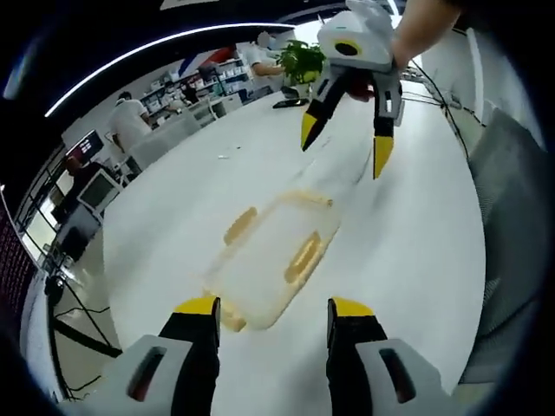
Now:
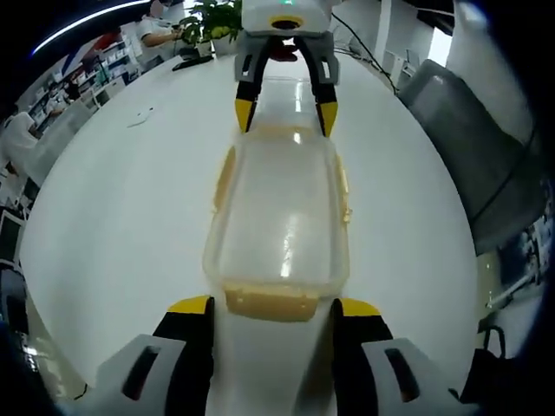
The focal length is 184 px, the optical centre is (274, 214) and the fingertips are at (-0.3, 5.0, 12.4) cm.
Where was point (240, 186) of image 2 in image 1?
[254, 234]
